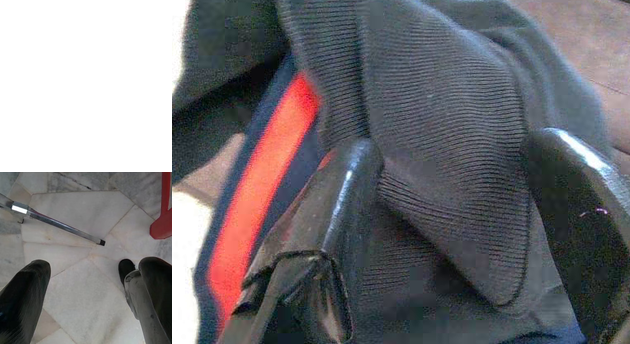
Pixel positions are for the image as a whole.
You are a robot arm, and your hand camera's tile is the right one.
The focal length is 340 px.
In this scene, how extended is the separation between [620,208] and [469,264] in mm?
55

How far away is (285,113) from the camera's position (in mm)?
106

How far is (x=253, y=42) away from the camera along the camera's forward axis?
0.104 metres

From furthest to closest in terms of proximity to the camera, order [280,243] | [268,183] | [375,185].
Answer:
[268,183], [375,185], [280,243]

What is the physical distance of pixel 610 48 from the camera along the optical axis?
2.450 feet

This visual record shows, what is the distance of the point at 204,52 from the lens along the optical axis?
3.83 inches

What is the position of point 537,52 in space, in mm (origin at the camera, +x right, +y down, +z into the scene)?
(56, -49, 136)

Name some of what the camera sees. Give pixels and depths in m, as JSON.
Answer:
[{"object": "dark garment", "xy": [451, 116], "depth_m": 0.106}]

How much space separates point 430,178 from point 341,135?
0.032 meters

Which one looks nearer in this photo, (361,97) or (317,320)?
(317,320)

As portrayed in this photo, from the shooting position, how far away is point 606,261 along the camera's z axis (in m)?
0.062

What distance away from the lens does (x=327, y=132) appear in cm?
10.9

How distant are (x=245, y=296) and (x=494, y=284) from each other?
74 mm

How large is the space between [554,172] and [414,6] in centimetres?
7.4

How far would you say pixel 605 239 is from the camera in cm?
6.2

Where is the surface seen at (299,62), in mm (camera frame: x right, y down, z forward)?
(-30, -33, 100)

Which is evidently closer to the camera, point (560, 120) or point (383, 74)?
point (383, 74)

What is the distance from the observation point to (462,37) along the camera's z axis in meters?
0.117
